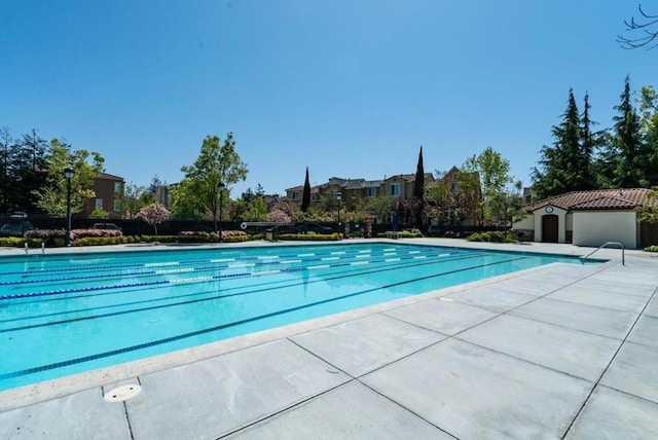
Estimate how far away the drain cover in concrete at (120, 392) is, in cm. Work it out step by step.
Endpoints: (103, 398), (141, 388)
Real size ≈ 30.4 cm
Size in pixels = √((141 − 103)² + (398 − 388)²) = 39 px
Focal length ≈ 330 px
Distance = focal length × real size / size in pixels = 330 × 30.4 / 39 = 257.2 cm
